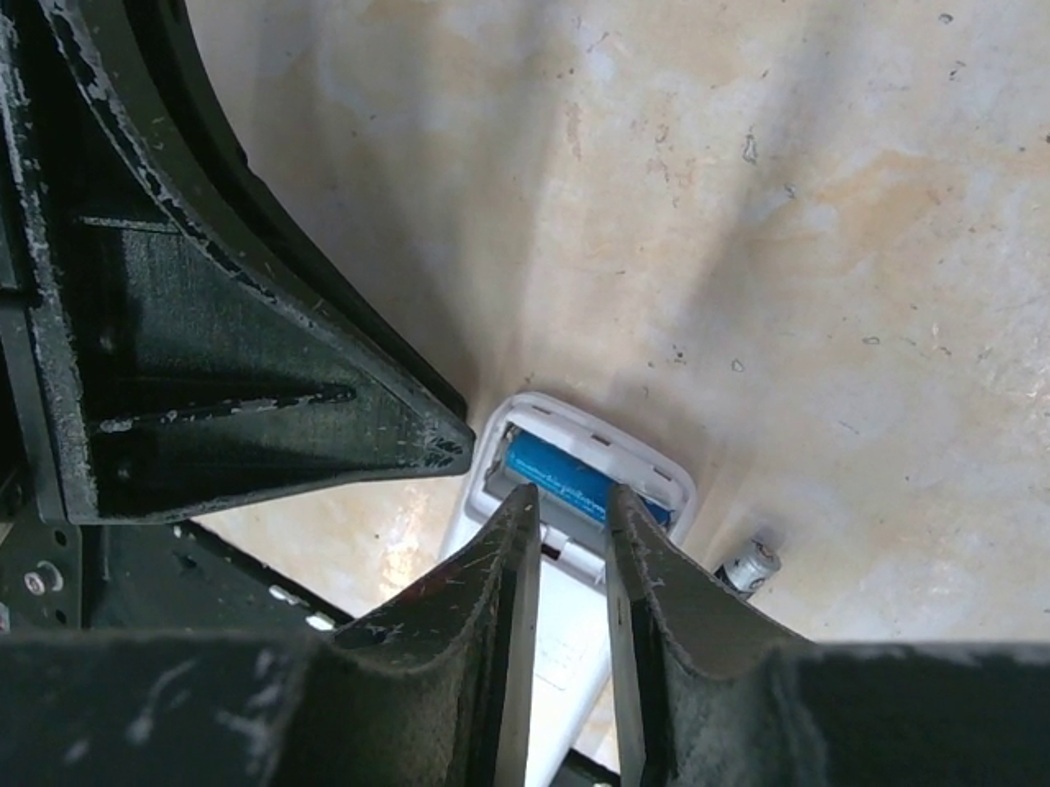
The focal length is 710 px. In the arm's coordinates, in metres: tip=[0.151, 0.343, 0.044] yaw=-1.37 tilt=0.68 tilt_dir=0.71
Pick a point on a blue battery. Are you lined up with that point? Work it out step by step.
Blue battery: at (561, 476)
Spot straight below the gripper: (601, 468)
Gap right in the image ≈ -0.010 m
Gap up in the image ≈ -0.003 m
Image right, in the arm's axes = (cos(yaw), sin(yaw)) = (cos(-1.37), sin(-1.37)) = (0.199, -0.980)
Image up, in the arm's axes = (-sin(yaw), cos(yaw)) = (0.980, 0.199)
Move = gap right × image right + gap up × image up = -0.010 × (0.199, -0.980) + (-0.003) × (0.980, 0.199) = (-0.005, 0.009) m
Goal = tip + move = (0.151, 0.343) + (-0.005, 0.009) = (0.146, 0.352) m
Length of the move = √((-0.005)² + 0.009²) = 0.010 m
Lined up (within 0.02 m)? 0.010 < 0.02, so yes
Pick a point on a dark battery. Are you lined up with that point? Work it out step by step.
Dark battery: at (747, 566)
Spot straight below the gripper: (601, 468)
Gap right in the image ≈ 0.033 m
Gap up in the image ≈ -0.022 m
Image right, in the arm's axes = (cos(yaw), sin(yaw)) = (cos(-1.37), sin(-1.37)) = (0.199, -0.980)
Image up, in the arm's axes = (-sin(yaw), cos(yaw)) = (0.980, 0.199)
Move = gap right × image right + gap up × image up = 0.033 × (0.199, -0.980) + (-0.022) × (0.980, 0.199) = (-0.015, -0.037) m
Goal = tip + move = (0.151, 0.343) + (-0.015, -0.037) = (0.136, 0.306) m
Length of the move = √((-0.015)² + (-0.037)²) = 0.040 m
Lined up (within 0.02 m)? 0.040 ≥ 0.02, so no
